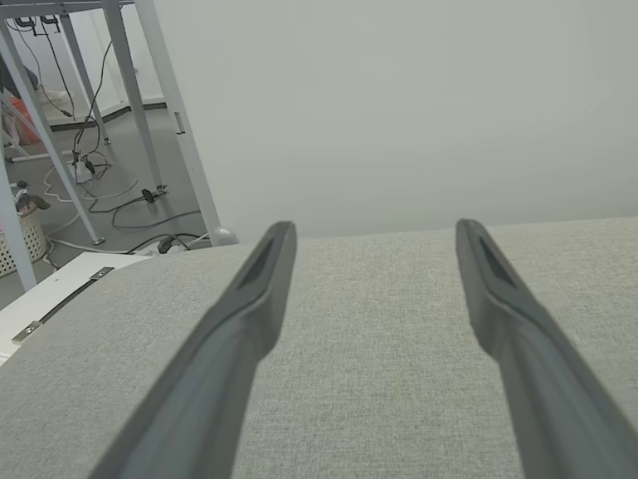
What is the Euclidean distance between the surface at (49,224) and the surface at (250,104)? Answer in m. Tell me briefly. -> About 1.24 m apart.
Compute the depth of the surface at (250,104) in camera coordinates. Answer in m. Tell me briefly. -> Maybe 0.61 m.
How far from the camera would you say the surface at (133,236) is? Answer in m. Tell me briefly. -> Approximately 1.34 m.
need distance the surface at (43,150) to the surface at (518,78)
Answer in m. Answer in a sentence. -> My estimate is 2.71 m.
Tell me how far it is between the surface at (164,173) and the surface at (133,236). Answer in m. Answer in a sentence. -> The distance is about 0.54 m.
Say which is more distant from the camera: the surface at (518,78) or the surface at (43,150). Answer in a sentence. -> The surface at (43,150), it's more distant.
